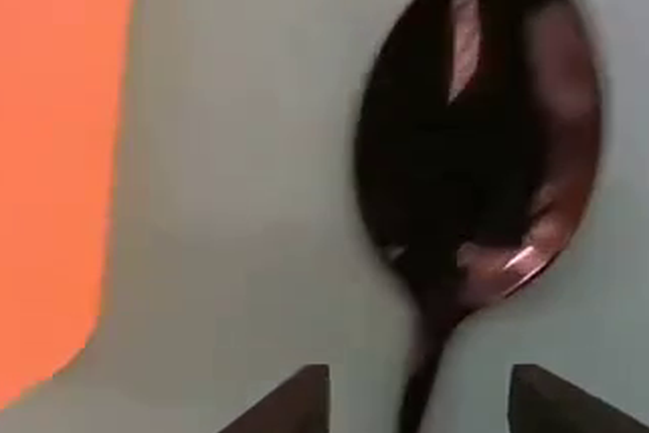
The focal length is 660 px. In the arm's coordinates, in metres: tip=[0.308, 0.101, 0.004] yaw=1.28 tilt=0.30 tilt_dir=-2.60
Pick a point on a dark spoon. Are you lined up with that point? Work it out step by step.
Dark spoon: pixel (476, 150)
Spot straight below the gripper: (456, 362)
Error right in the picture ≈ 0.004 m
Error up in the picture ≈ 0.043 m
Picture right, in the arm's axes = (cos(yaw), sin(yaw)) = (cos(1.28), sin(1.28)) = (0.287, 0.958)
Picture up, in the arm's axes = (-sin(yaw), cos(yaw)) = (-0.958, 0.287)
Move = error right × picture right + error up × picture up = 0.004 × (0.287, 0.958) + 0.043 × (-0.958, 0.287) = (-0.040, 0.016) m
Goal = tip + move = (0.308, 0.101) + (-0.040, 0.016) = (0.268, 0.117) m
Distance to move = √((-0.040)² + 0.016²) = 0.043 m
Lined up (within 0.02 m)? 0.043 ≥ 0.02, so no
